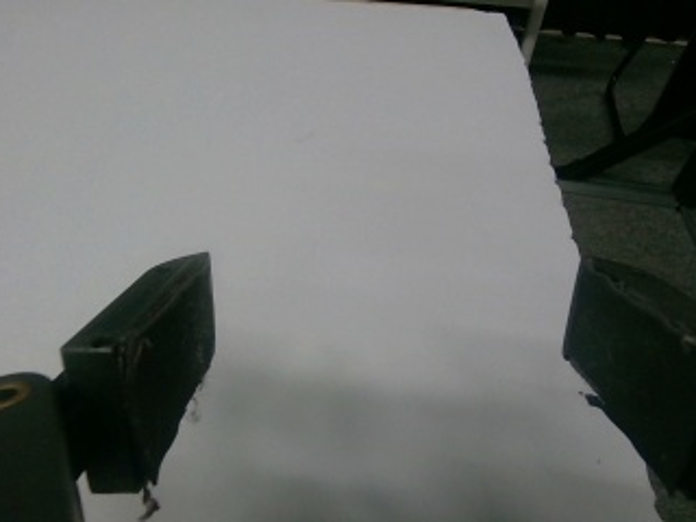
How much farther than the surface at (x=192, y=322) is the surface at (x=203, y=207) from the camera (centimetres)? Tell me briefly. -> I'd say 10.5 centimetres.
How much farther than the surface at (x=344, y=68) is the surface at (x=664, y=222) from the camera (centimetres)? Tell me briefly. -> I'd say 82.0 centimetres.
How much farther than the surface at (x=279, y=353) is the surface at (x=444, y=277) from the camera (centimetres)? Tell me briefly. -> I'd say 2.4 centimetres.
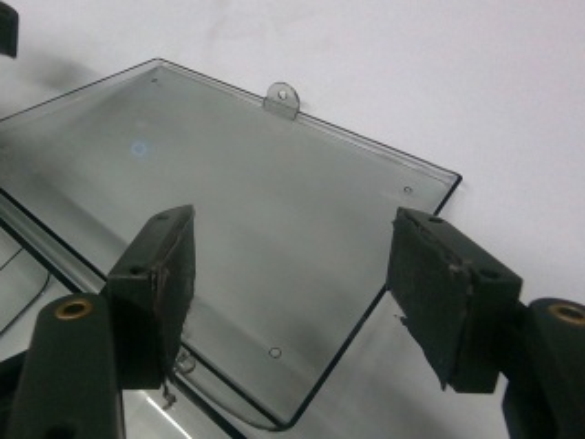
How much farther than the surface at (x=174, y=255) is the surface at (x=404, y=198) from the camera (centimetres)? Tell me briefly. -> I'd say 9.1 centimetres.
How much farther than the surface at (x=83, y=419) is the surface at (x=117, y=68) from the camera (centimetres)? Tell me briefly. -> I'd say 19.7 centimetres.
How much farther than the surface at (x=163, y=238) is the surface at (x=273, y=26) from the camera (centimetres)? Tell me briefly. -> I'd say 16.4 centimetres.
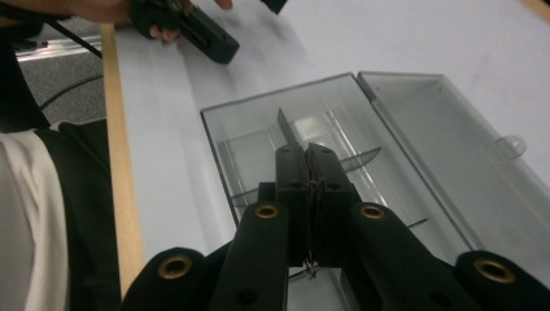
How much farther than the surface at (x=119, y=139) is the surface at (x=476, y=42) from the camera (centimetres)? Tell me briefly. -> I'd say 8.1 centimetres.
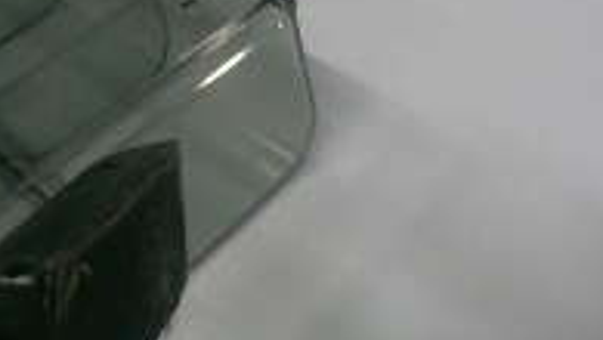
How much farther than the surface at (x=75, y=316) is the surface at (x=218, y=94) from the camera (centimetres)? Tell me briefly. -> I'd say 7.1 centimetres.
